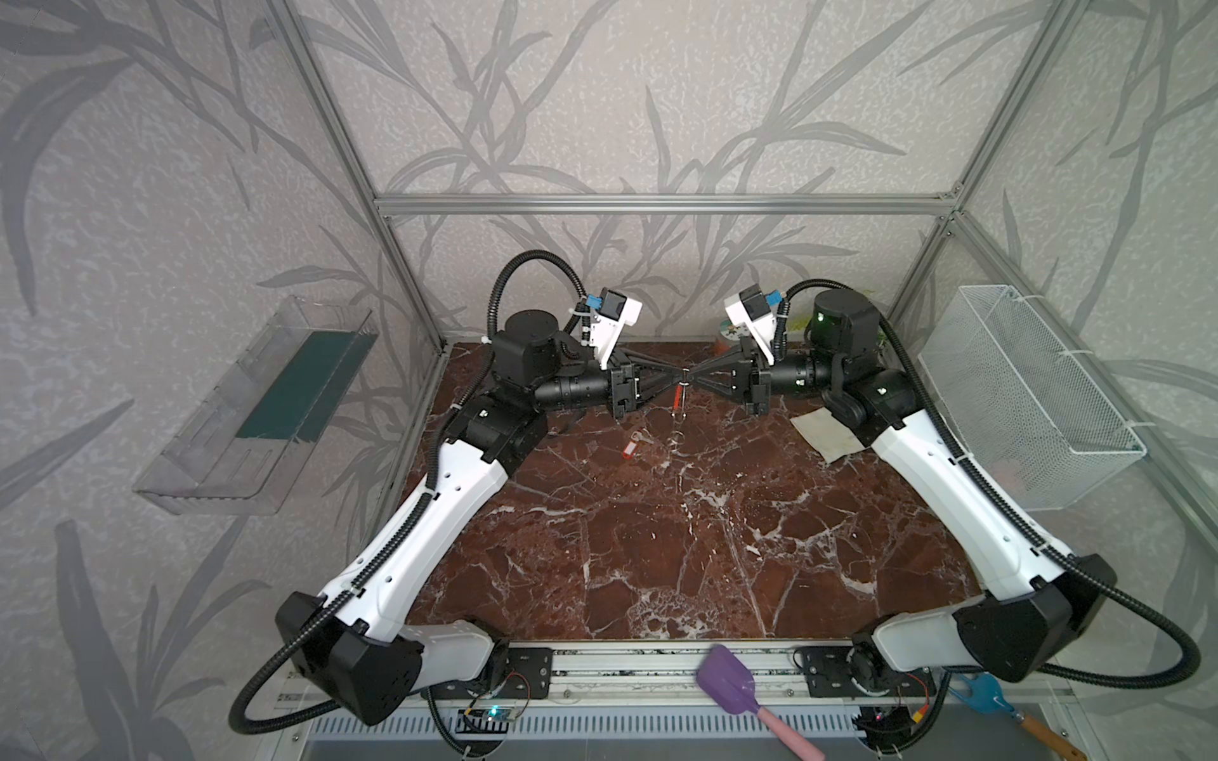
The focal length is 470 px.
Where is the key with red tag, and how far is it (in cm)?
(636, 437), 105.0 cm
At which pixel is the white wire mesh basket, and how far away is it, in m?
(1050, 448), 0.630 m
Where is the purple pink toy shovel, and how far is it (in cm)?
(722, 678), 73.6 cm
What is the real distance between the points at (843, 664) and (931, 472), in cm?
46.9
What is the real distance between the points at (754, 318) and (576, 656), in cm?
62.9
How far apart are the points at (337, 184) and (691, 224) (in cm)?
70.3
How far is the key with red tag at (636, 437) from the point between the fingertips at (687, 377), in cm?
46.3
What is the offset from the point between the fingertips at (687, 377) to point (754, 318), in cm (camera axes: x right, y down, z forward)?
7.2, -6.9, -6.1
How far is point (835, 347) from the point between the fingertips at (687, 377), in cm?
18.2
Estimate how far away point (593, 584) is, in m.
0.85
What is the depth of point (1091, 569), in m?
0.41
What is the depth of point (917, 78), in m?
0.82
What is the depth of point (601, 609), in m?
0.82
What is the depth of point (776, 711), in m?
0.72
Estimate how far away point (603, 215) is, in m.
1.02
